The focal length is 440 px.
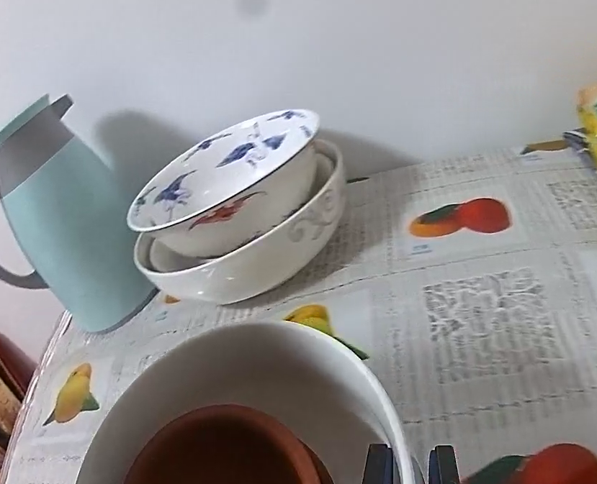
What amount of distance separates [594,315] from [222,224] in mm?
256

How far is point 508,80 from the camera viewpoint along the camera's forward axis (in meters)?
0.40

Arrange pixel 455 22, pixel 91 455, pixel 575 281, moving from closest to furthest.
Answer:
pixel 91 455 → pixel 575 281 → pixel 455 22

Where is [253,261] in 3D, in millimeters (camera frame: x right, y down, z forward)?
(-31, 13, 308)

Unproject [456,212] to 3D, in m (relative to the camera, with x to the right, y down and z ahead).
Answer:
(0.131, -0.028, 0.359)

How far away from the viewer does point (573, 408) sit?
0.614 feet

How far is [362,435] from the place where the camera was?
0.391 feet

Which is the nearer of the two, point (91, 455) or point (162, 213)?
point (91, 455)

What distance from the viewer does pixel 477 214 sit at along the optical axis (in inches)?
13.66

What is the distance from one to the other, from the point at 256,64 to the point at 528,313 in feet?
1.13

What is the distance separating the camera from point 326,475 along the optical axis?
0.339ft

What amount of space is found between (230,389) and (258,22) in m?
0.37

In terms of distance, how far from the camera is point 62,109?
1.277ft

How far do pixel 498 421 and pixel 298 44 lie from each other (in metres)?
0.38

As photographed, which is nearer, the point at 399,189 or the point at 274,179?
the point at 274,179

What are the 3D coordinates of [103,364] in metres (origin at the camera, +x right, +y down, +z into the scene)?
(-0.192, 0.103, 0.387)

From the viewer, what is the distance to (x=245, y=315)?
0.36 m

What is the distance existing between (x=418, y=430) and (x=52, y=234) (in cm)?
35.9

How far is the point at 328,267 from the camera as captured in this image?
0.36 m

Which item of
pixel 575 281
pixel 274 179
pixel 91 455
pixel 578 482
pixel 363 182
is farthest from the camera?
pixel 363 182

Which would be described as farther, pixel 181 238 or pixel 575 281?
pixel 181 238

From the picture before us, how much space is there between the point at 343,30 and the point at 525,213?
0.24m

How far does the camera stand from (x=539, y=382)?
20.8 cm
